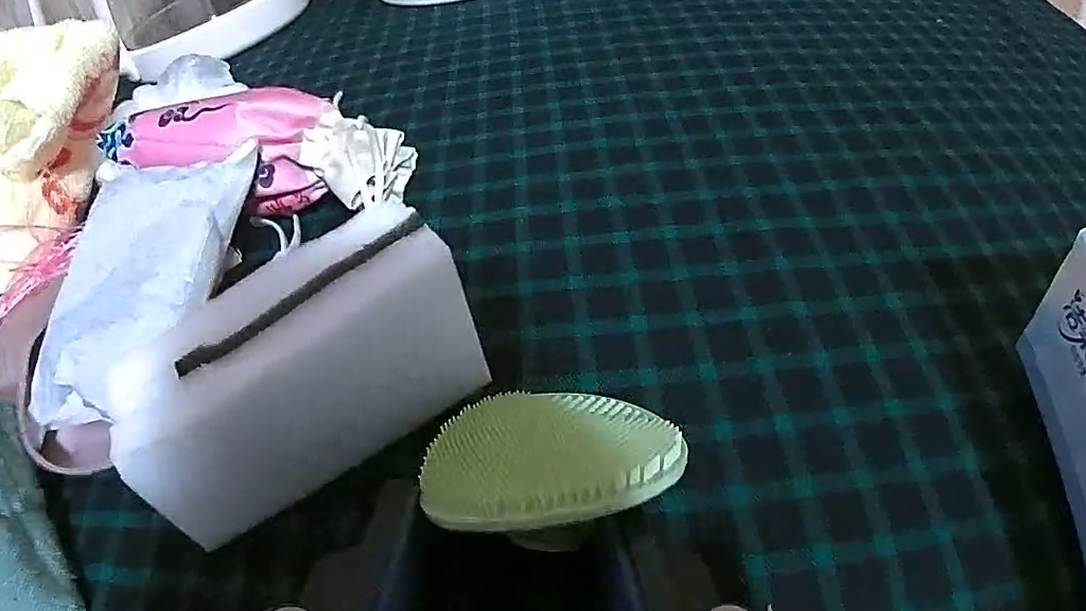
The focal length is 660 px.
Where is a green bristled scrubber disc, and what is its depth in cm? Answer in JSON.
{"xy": [559, 458], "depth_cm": 11.6}
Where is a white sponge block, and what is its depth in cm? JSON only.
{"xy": [310, 373], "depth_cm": 13.0}
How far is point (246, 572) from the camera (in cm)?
13.9
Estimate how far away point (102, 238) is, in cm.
17.5
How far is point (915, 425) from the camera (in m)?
0.13
